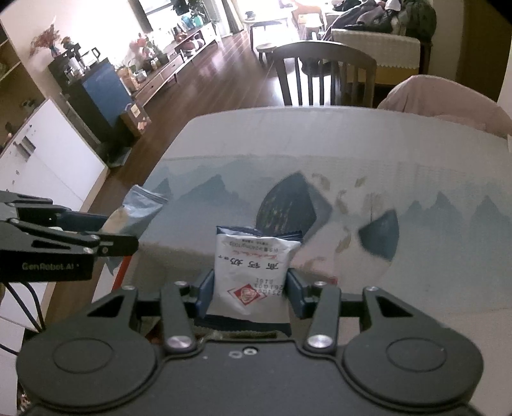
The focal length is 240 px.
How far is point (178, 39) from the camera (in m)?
2.632
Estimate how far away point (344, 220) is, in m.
0.369
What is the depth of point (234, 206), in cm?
43.5
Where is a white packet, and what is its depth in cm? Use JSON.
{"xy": [251, 265], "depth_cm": 13.9}
